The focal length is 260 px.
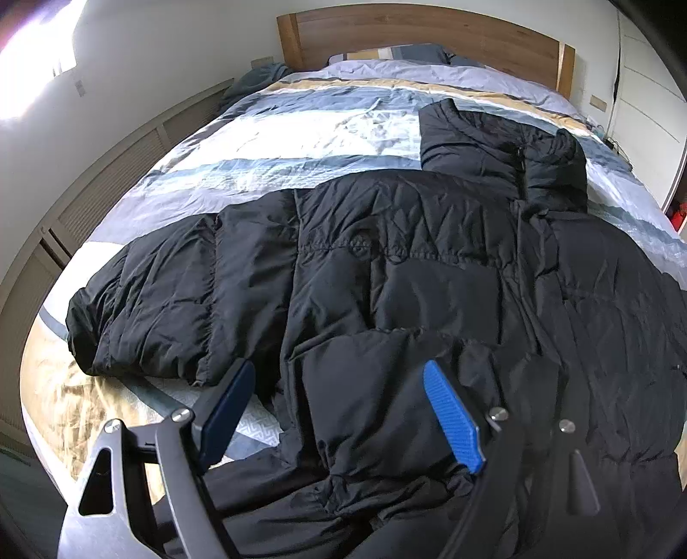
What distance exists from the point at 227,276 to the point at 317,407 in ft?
0.446

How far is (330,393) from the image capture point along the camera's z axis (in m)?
0.143

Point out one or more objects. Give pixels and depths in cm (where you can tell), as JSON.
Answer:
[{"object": "large black puffer jacket", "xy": [386, 267], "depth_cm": 21.1}, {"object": "wooden headboard", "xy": [421, 34]}, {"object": "bed", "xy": [266, 128], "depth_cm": 56.7}]

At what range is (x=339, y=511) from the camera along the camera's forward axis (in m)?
0.107

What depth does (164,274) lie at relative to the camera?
0.715 ft

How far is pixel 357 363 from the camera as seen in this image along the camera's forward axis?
5.93 inches

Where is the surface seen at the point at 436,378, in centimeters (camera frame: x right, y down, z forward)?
(4.0, 3.7, 10.1)

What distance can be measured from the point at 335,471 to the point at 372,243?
0.180 m

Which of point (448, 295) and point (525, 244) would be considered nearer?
point (448, 295)

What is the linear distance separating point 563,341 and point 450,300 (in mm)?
118

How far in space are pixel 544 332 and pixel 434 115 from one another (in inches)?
13.37

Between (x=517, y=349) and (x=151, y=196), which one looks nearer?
(x=517, y=349)

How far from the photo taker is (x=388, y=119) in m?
0.531

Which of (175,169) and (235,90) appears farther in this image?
(235,90)

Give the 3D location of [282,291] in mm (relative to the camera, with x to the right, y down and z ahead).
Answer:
(-46, 2, 204)

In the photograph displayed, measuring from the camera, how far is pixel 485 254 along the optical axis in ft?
0.720

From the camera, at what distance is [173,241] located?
0.786ft

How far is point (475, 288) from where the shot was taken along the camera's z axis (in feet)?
0.625
